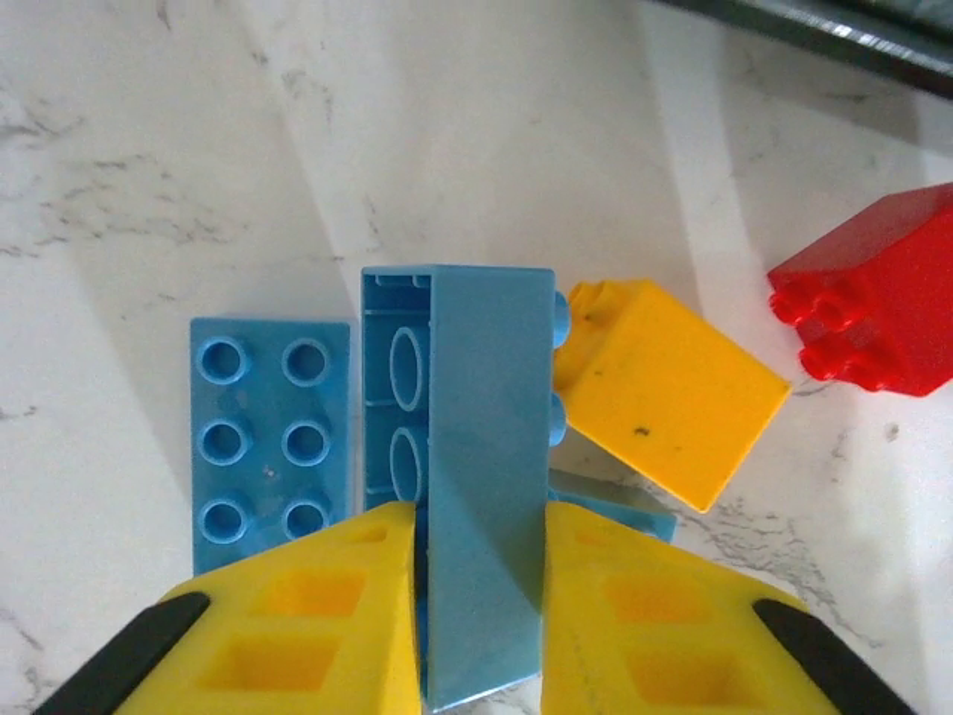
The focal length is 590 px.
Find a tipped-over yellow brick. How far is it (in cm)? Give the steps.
Pixel: (652, 383)
Endpoints: (606, 449), (697, 318)
Size in the image = √((697 − 606)² + (449 − 318)²) = 160 px
Physical size ≈ 3.1 cm
Distance from the camera = focal length × physical size / size in the image = 590 × 3.1 / 160 = 11.4 cm
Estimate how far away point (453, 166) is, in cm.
13.6
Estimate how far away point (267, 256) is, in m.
0.133
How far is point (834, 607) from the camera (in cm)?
15.8
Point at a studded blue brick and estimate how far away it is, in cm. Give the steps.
Pixel: (270, 379)
Endpoints: (193, 445), (348, 443)
Size in the image = √((348 − 193)² + (445 − 443)²) = 155 px
Physical size ≈ 2.9 cm
Distance from the camera = focal length × physical size / size in the image = 590 × 2.9 / 155 = 11.0 cm
